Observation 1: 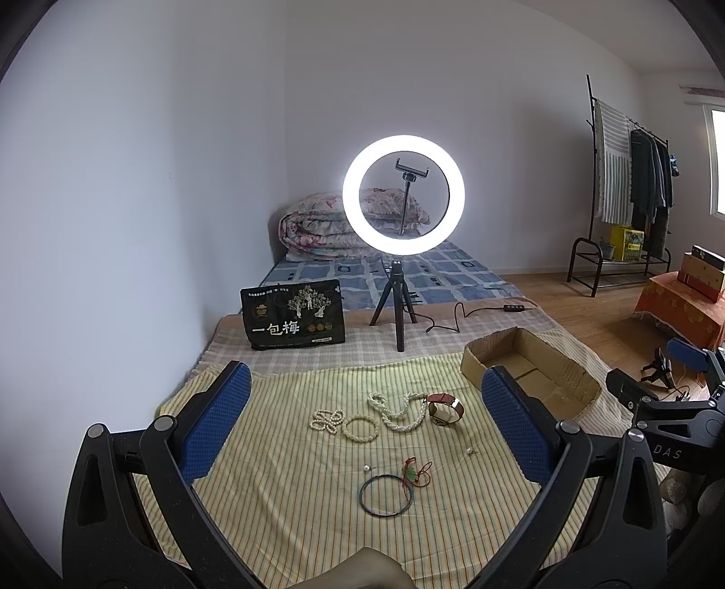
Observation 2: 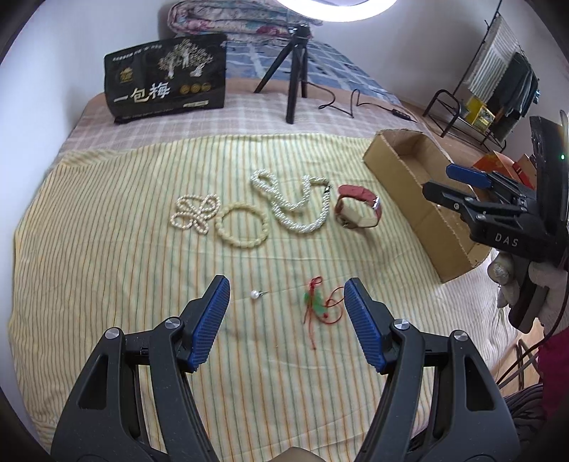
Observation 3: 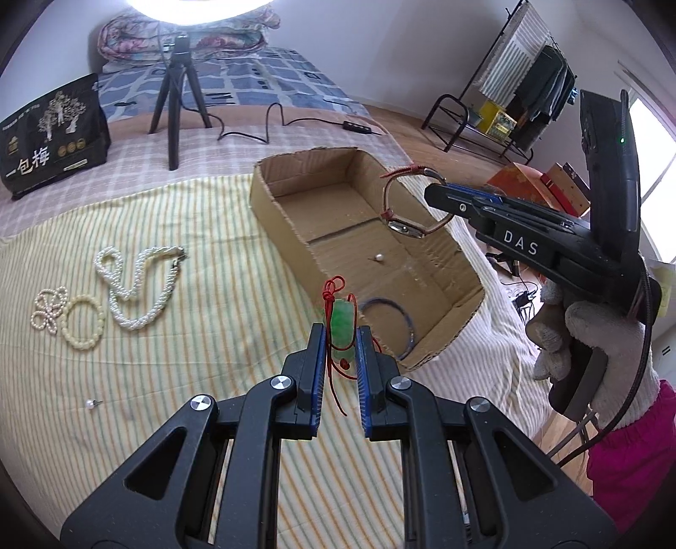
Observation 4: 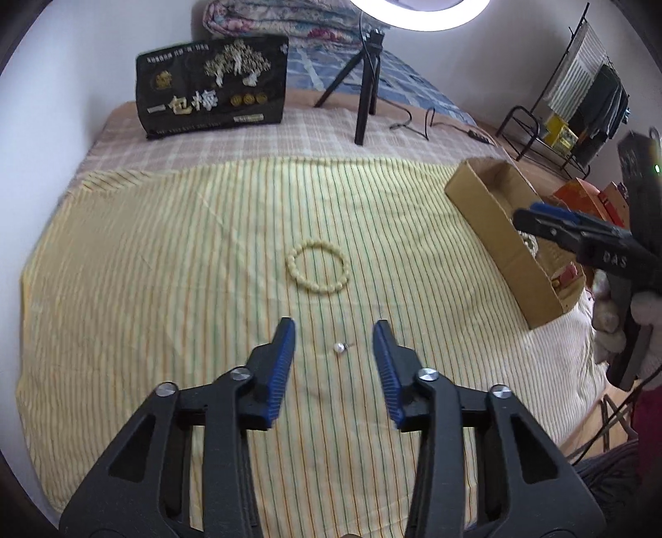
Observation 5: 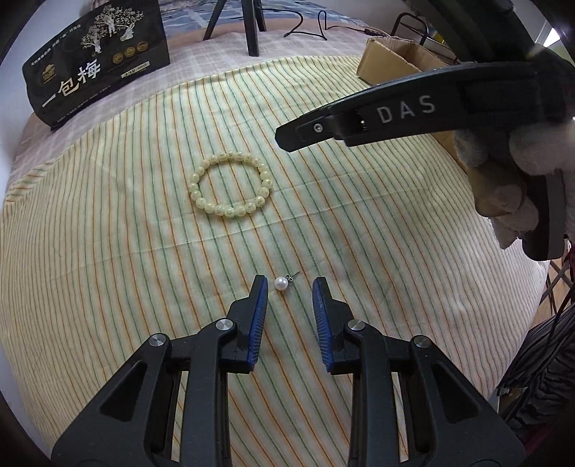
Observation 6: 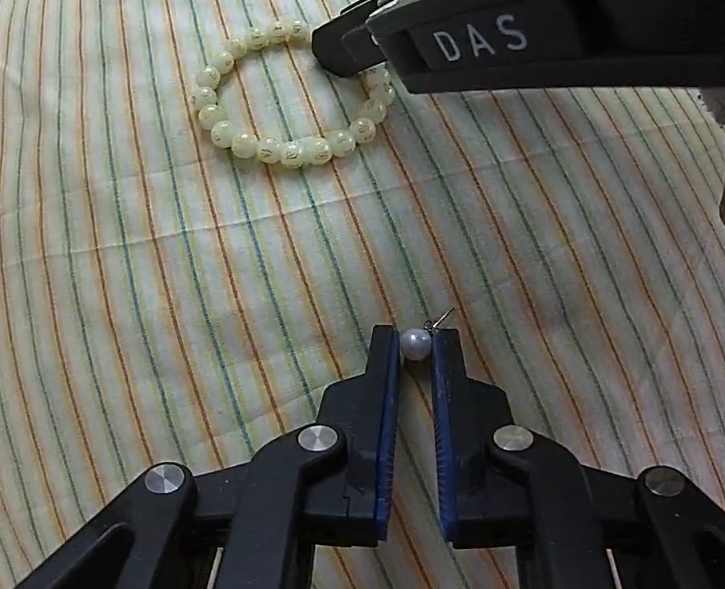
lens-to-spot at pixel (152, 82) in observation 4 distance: 8.9 in
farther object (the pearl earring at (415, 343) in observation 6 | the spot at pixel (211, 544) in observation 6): the pearl earring at (415, 343) in observation 6
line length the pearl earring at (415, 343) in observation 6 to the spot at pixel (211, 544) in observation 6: 2.7 in
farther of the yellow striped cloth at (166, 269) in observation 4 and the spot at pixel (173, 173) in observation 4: the spot at pixel (173, 173) in observation 4
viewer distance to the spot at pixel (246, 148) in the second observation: 12.2 in
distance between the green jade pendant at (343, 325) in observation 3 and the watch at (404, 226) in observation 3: 4.4 in
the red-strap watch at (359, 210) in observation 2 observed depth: 11.4 in
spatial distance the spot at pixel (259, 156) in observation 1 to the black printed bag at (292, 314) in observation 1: 33.1 in
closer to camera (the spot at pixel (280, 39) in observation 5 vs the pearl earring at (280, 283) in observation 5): the pearl earring at (280, 283) in observation 5
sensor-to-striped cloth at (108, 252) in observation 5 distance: 4.8 in
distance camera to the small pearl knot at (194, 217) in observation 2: 9.0 in
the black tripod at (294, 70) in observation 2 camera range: 13.0 in
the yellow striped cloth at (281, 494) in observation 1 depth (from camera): 11.3 in
